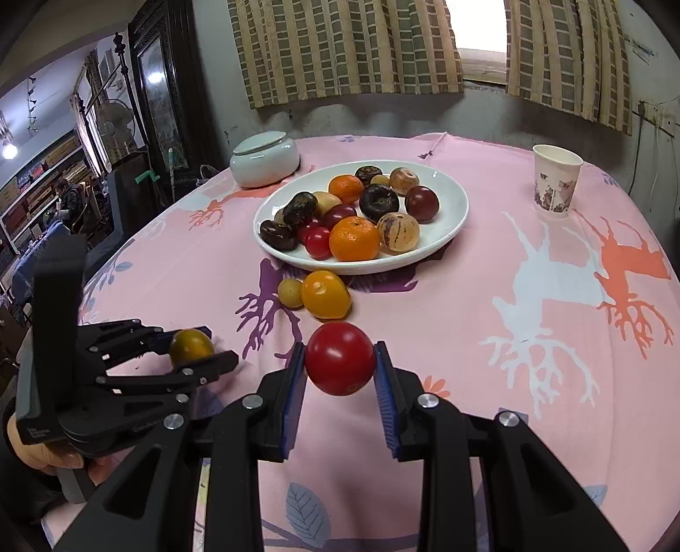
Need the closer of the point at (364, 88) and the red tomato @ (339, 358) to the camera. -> The red tomato @ (339, 358) is the nearer one.
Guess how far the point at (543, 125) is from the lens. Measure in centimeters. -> Its depth is about 63.5 centimeters.
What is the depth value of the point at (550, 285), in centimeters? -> It's about 19.9 centimeters away.
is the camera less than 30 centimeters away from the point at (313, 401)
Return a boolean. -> true
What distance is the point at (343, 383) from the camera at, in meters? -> About 0.102 meters.
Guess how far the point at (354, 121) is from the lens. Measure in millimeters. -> Close to 995 millimeters.
